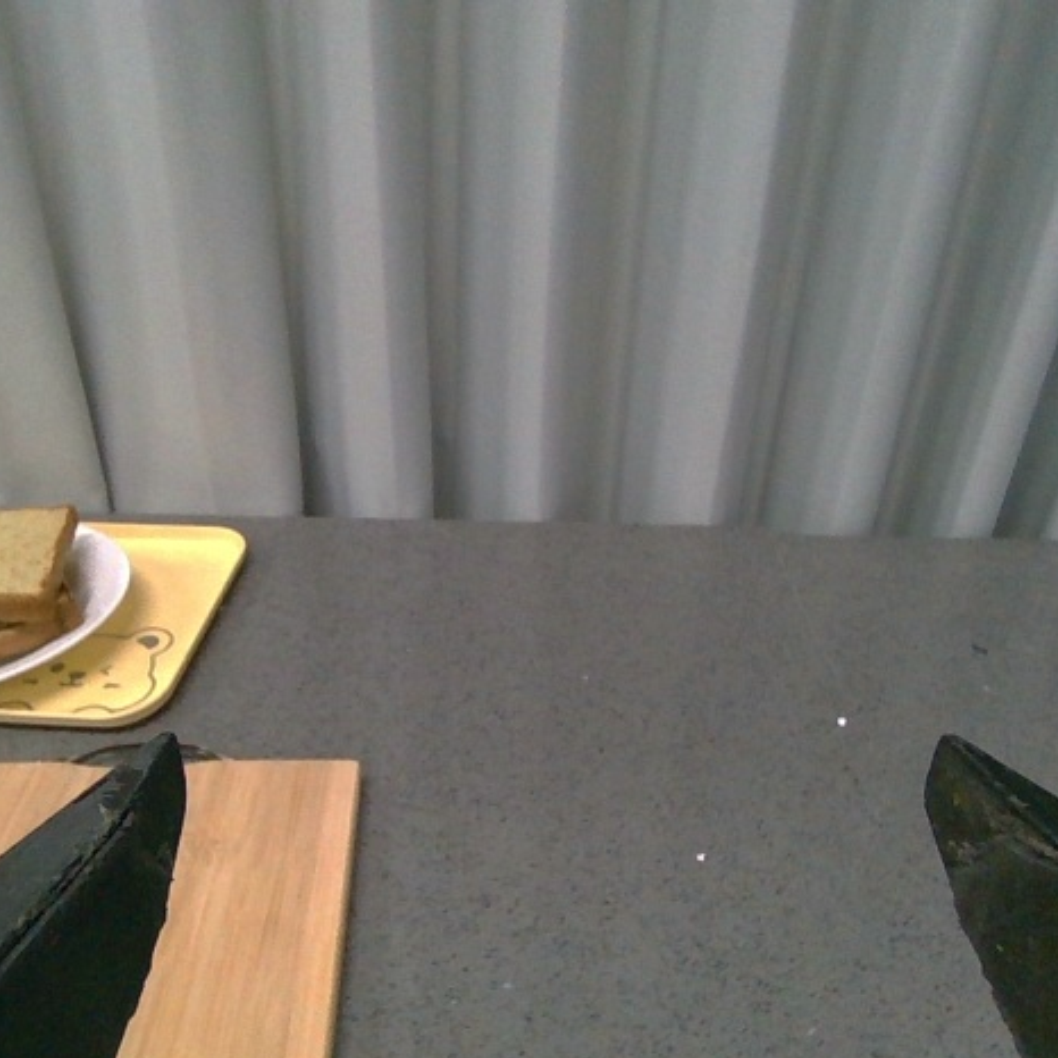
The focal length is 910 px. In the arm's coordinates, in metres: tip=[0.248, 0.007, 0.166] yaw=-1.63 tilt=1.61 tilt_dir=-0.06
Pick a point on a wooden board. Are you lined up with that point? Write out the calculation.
Wooden board: at (237, 1011)
Where the gripper would land if lowered straight down: below the image
Gap right in the image: about -0.102 m
Gap up in the image: about 0.150 m
Image right, in the arm's axes = (cos(yaw), sin(yaw)) = (cos(-1.63), sin(-1.63)) = (-0.059, -0.998)
Image up, in the arm's axes = (-sin(yaw), cos(yaw)) = (0.998, -0.059)
Move = gap right * image right + gap up * image up = -0.102 * (-0.059, -0.998) + 0.150 * (0.998, -0.059) = (0.156, 0.093) m
Target = tip + move = (0.248, 0.007) + (0.156, 0.093) = (0.404, 0.100) m
Distance to move = sqrt(0.156^2 + 0.093^2) = 0.182 m
Lined up (within 0.02 m)? 0.182 >= 0.02, so no
